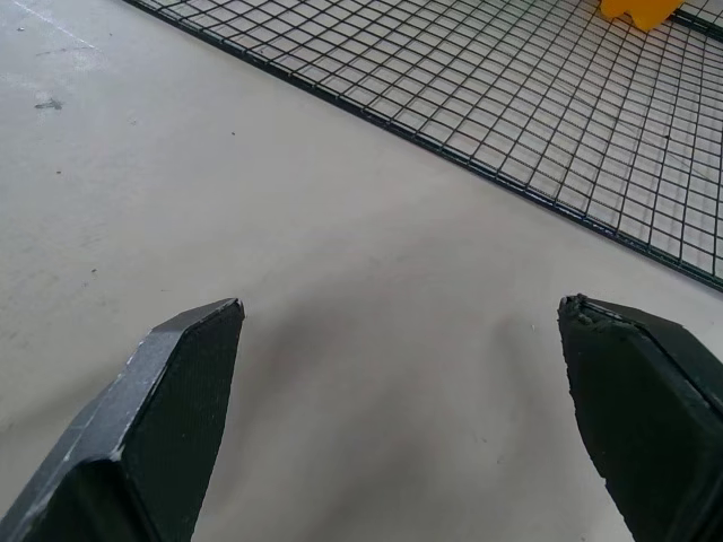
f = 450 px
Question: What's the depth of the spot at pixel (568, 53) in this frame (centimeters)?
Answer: 26.5 centimeters

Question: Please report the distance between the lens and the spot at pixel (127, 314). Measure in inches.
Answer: 4.6 inches

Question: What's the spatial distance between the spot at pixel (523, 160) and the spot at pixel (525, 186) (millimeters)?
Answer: 18 millimeters

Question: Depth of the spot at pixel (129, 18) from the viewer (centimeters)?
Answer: 19.1 centimeters

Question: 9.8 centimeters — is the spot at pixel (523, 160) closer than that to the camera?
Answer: No

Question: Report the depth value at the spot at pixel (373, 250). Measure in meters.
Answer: 0.145 meters

